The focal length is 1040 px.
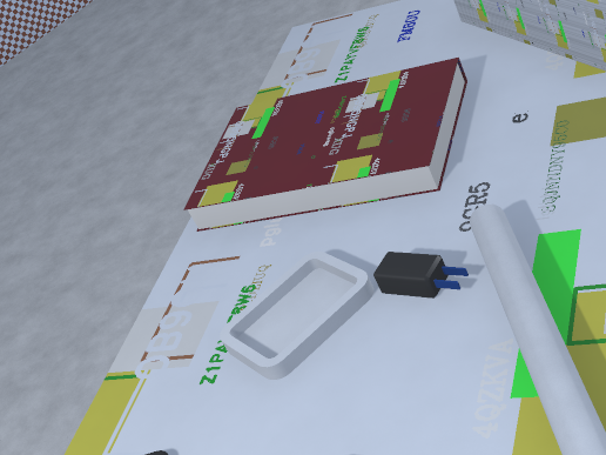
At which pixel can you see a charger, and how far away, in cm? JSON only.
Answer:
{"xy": [415, 274], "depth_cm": 69.4}

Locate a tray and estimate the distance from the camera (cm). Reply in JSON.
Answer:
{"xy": [296, 314], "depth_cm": 74.1}

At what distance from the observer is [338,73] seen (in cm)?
100.7

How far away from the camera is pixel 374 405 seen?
2.117 ft

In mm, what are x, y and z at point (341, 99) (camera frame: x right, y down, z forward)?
(33, -112, 911)

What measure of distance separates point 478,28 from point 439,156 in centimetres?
20.8

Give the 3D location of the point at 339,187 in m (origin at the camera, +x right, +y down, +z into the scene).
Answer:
(0.029, -0.031, 0.817)

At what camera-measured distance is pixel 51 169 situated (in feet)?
9.014

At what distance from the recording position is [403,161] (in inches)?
31.30

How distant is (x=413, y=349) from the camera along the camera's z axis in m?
0.669

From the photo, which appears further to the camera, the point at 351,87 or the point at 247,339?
the point at 351,87

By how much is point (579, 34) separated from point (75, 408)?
134.2cm

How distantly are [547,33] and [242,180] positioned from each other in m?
0.281

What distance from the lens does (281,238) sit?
0.829 m

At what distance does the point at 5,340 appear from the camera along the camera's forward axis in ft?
7.166

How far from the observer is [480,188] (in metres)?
0.773

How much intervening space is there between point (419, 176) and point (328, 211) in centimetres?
8.4

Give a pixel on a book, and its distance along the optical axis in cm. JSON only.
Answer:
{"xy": [332, 147], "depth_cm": 85.4}
